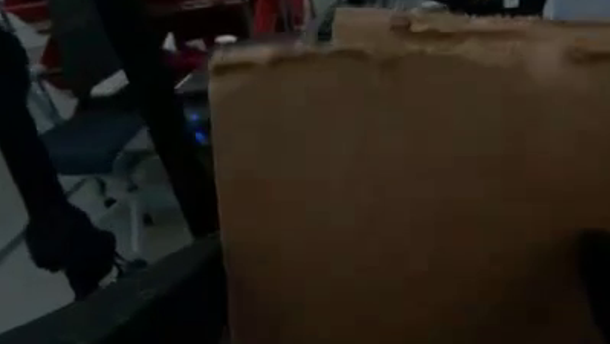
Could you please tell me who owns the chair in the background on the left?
I'm sorry, but I can't tell who owns the chair from this photo.

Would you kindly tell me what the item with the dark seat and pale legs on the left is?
A chair

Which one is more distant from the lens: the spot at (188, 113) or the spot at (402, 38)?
spot at (188, 113)

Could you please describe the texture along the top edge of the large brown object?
Rough and torn

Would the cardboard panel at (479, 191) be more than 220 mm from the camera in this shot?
No

